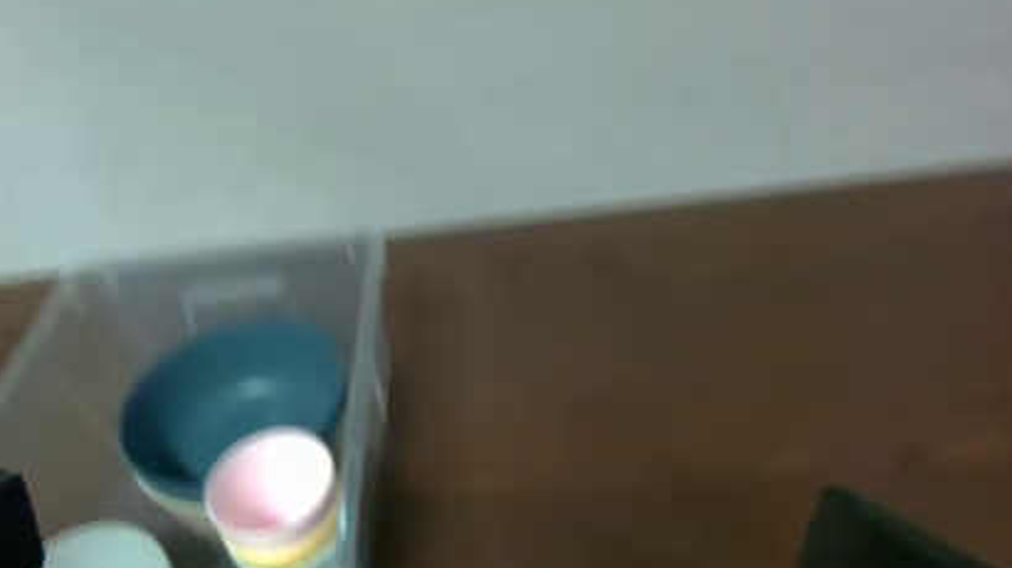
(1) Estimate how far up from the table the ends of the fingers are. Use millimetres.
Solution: Approx. 407 millimeters
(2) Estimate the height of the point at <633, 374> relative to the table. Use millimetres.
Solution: Approx. 0 millimeters
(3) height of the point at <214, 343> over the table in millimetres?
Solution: Approx. 99 millimeters
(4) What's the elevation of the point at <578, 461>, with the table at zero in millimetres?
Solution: Approx. 0 millimeters
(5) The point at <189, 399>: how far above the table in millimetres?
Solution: Approx. 70 millimeters
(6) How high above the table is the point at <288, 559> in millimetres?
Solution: Approx. 108 millimeters
